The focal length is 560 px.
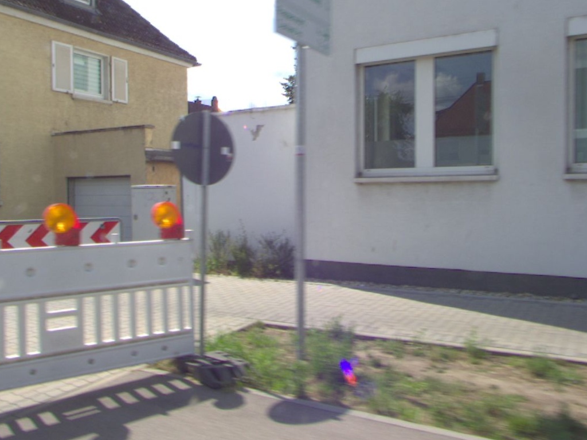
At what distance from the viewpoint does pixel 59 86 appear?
1535cm

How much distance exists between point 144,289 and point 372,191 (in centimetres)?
451

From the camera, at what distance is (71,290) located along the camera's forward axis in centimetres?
402

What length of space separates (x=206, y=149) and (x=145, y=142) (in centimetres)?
960

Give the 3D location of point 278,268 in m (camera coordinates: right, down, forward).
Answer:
(-0.24, 0.73, 8.89)

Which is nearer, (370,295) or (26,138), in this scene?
(370,295)

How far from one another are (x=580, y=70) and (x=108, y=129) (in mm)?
10935

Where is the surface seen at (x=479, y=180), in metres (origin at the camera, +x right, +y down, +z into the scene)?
(2.42, -0.50, 7.38)

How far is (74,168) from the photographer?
49.0ft

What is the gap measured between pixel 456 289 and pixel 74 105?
1253 cm

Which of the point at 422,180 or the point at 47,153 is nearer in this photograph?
the point at 422,180

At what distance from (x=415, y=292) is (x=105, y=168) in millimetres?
9674

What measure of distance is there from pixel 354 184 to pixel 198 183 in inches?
158

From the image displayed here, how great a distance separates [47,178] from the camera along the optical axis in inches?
597

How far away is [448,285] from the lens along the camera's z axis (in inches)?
301

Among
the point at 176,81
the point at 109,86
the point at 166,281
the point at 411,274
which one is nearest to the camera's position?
the point at 166,281

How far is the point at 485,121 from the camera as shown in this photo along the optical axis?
13349 mm

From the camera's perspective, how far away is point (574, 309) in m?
6.48

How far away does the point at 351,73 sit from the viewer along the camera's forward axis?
8234 mm

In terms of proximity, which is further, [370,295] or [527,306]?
[370,295]

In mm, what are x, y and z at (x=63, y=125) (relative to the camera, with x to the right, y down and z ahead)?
(-6472, -2557, 15552)

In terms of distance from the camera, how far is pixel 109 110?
17001mm

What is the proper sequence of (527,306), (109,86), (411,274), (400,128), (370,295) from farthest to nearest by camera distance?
(109,86) → (400,128) → (411,274) → (370,295) → (527,306)
